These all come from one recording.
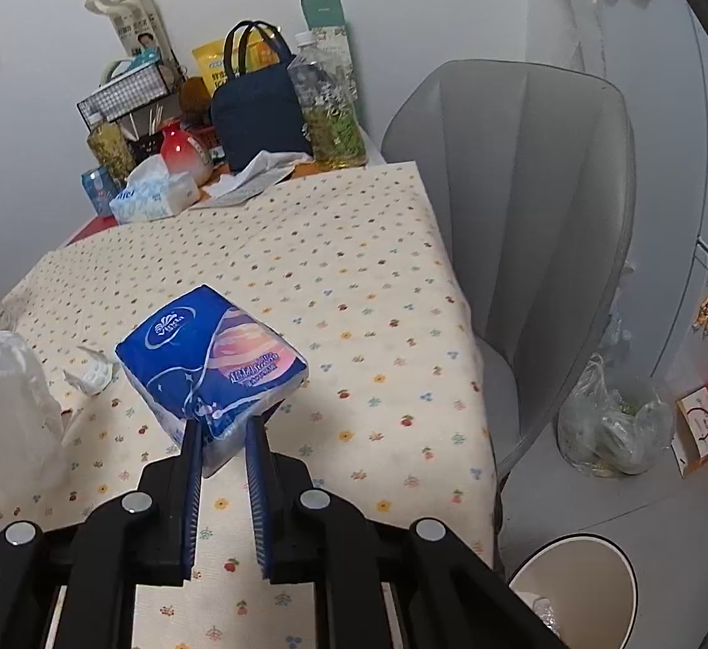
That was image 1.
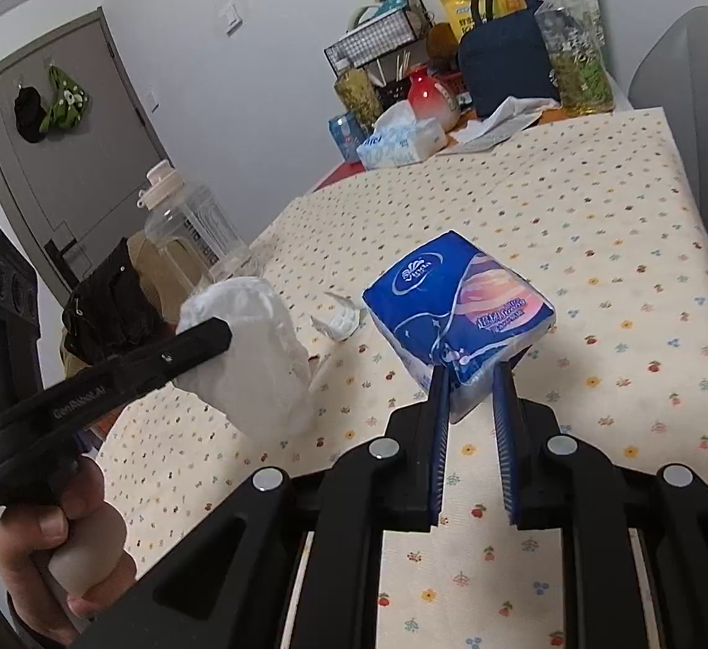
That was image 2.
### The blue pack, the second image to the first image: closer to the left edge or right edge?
Left edge

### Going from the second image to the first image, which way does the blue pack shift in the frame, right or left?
Left

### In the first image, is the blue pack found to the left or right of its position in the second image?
Left

